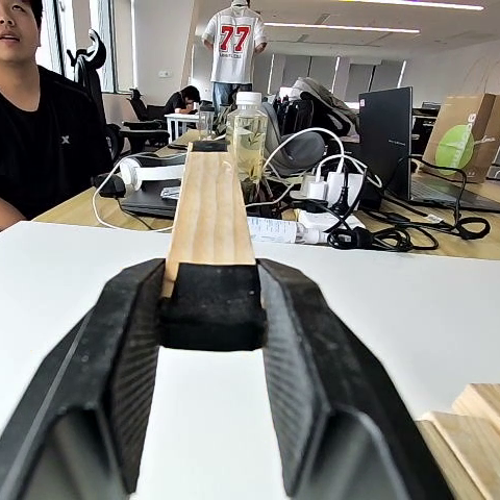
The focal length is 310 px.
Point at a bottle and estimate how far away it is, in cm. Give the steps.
Pixel: (247, 122)
Edge pixels: (226, 138), (265, 141)
Apparent size = √((265 − 226)² + (141 − 138)²) = 39 px
Physical size ≈ 6.4 cm
Distance from the camera = focal length × physical size ÷ apparent size = 310 × 6.4 ÷ 39 = 50.9 cm
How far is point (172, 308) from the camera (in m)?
0.088
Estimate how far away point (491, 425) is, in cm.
18.2
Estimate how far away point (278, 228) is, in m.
0.468
